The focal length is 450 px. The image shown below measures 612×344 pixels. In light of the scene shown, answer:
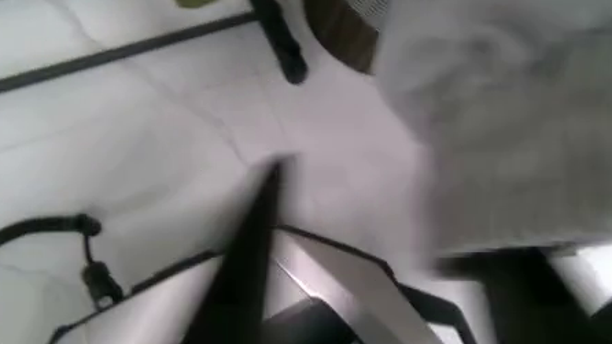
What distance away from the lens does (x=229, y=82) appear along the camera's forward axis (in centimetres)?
77.6

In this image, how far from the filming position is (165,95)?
2.438 ft

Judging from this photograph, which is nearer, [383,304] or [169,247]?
[383,304]

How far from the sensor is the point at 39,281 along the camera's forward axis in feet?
2.129

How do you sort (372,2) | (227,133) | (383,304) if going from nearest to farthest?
1. (383,304)
2. (372,2)
3. (227,133)

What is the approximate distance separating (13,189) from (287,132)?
0.424 meters

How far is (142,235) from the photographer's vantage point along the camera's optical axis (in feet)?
2.298

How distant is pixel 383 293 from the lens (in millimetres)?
510

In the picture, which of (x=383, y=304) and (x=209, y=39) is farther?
(x=209, y=39)

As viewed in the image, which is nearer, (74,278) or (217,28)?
(74,278)

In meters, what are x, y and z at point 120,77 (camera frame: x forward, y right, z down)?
(0.727, -0.295, -0.151)

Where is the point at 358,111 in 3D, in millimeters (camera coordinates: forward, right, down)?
(839, 102, -113)

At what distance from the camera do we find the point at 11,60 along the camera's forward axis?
688 mm

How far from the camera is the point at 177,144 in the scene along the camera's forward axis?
73.7 centimetres

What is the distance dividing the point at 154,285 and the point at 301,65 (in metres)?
0.478

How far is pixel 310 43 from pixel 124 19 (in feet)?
1.049

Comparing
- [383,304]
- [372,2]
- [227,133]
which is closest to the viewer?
[383,304]

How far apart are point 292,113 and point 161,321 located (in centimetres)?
45.3

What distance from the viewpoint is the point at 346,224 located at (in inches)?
31.59

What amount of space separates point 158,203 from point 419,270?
48.1cm

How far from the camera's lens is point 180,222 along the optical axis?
72.1 centimetres

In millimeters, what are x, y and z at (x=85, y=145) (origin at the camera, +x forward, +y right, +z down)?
(697, -335, -40)

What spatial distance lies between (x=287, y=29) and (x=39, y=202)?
48.4cm
